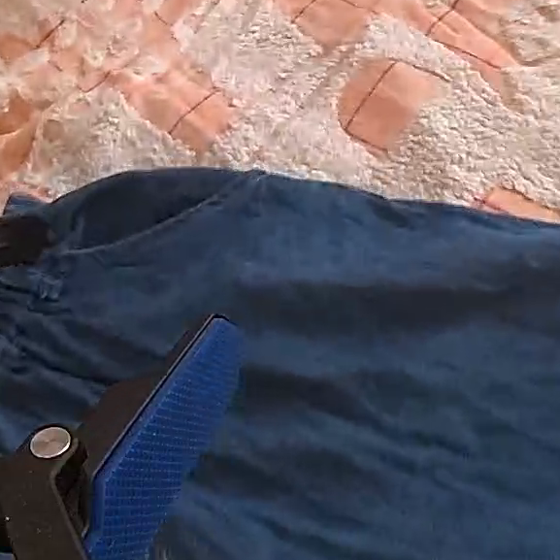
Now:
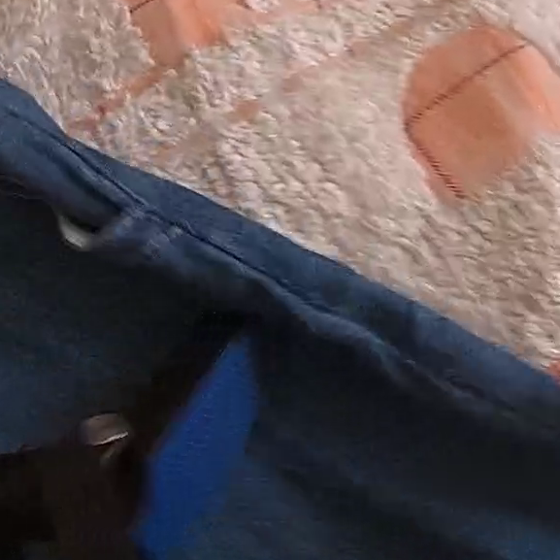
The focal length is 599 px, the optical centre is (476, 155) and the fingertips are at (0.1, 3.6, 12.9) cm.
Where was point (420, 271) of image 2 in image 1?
[377, 192]
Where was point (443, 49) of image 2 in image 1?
[351, 84]
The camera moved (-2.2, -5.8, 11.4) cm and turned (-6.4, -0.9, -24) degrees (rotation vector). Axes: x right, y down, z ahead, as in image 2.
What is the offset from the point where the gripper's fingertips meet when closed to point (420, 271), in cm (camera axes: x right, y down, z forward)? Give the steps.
Match in image 1: (377, 192)
Lens distortion: small
Without the rotation = (377, 192) rotated by (6.4, 0.9, 24) degrees = (393, 85)
Disparity in y = 85 - 271 = -186 px
Pixels from centre = 85 - 155 = -70 px
Depth = (focal length × move down - pixels from centre × move ahead) / disparity = (599 × (-5.8) - (-70) × 11.4) / (-186) = (-3474.2 - (-798)) / (-186) = -2676.2 / (-186) = 14.4 cm
Right of the camera = (x - centre x) × depth / focal length = (420 - 476) × 14.4 / 599 = -1.3 cm
Down from the camera = (y - centre y) × depth / focal length = (271 - 155) × 14.4 / 599 = 2.8 cm
Offset = (right, down, depth) - fingertips = (-1.3, 2.8, 14.4) - (0.1, 3.6, 12.9) = (-1.4, -0.8, 1.5) cm
If I closed now, would that point be between the fingertips? no
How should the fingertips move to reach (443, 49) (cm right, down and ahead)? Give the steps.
Match in image 1: (351, 84)
Lens distortion: small
Without the rotation = (351, 84) rotated by (6.4, 0.9, 24) degrees = (412, -27)
Disparity in y = -27 - 49 = -76 px
Pixels from centre = -27 - 155 = -182 px
Depth = (focal length × move down - pixels from centre × move ahead) / disparity = (599 × (-5.8) - (-182) × 11.4) / (-76) = (-3474.2 - (-2074.8)) / (-76) = -1399.4 / (-76) = 18.4 cm
Right of the camera = (x - centre x) × depth / focal length = (443 - 476) × 18.4 / 599 = -1.0 cm
Down from the camera = (y - centre y) × depth / focal length = (49 - 155) × 18.4 / 599 = -3.3 cm
Offset = (right, down, depth) - fingertips = (-1.0, -3.3, 18.4) - (0.1, 3.6, 12.9) = (-1.1, -6.9, 5.5) cm
If I closed now, would that point be between the fingertips? no
